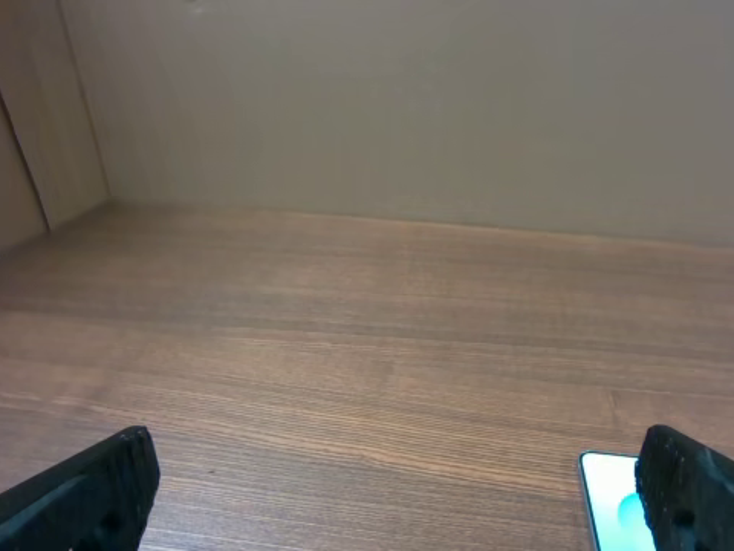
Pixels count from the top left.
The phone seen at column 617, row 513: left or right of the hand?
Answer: For alignment with the phone seen at column 617, row 513, the direction of travel is right.
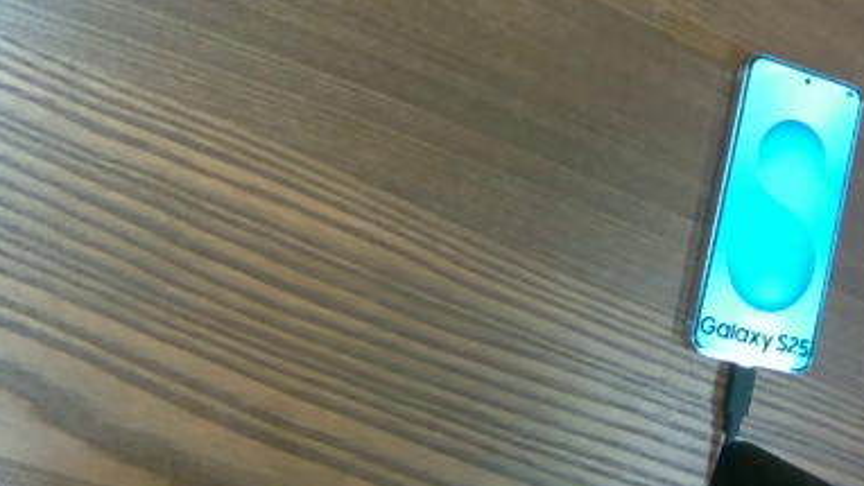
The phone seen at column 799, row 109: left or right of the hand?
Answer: For alignment with the phone seen at column 799, row 109, the direction of travel is right.
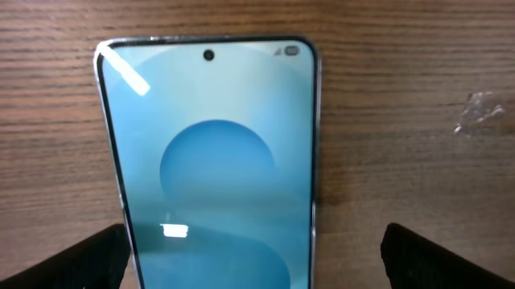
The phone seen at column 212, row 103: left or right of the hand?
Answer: For alignment with the phone seen at column 212, row 103, the direction of travel is left.
